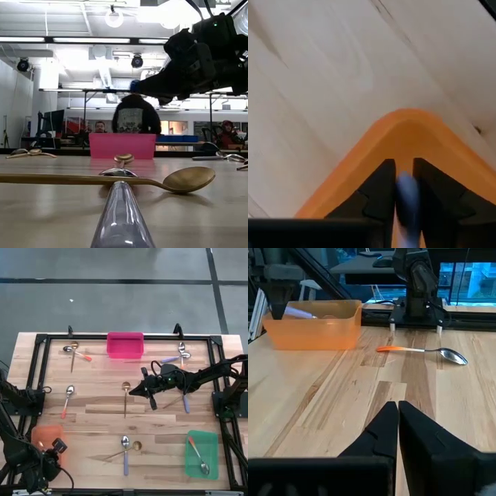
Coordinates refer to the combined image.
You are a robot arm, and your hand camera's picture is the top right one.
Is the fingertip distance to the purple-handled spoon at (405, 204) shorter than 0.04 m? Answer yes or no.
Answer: Yes.
